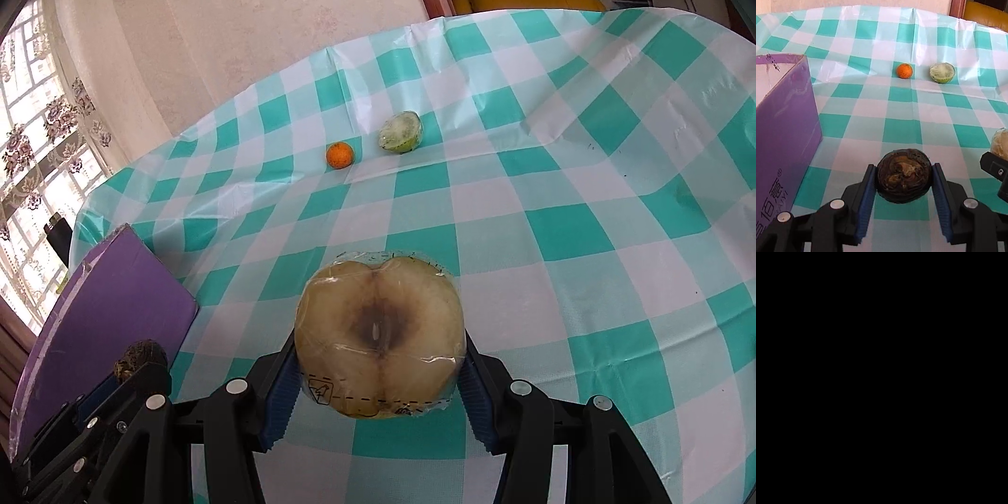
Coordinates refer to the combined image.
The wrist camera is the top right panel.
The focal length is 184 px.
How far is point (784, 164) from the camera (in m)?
0.139
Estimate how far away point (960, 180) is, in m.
0.212
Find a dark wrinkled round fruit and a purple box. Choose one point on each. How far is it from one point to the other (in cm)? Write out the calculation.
Dark wrinkled round fruit: at (904, 179), depth ≈ 10.4 cm
Purple box: at (757, 155), depth ≈ 9.6 cm
Offset across the image ≈ 10.3 cm
Depth offset = 10.4 - 9.6 = 0.8 cm
Total distance = √(offset across the image² + depth offset²) = √(10.3² + 0.8²) = 10.3 cm
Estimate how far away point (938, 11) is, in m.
0.722
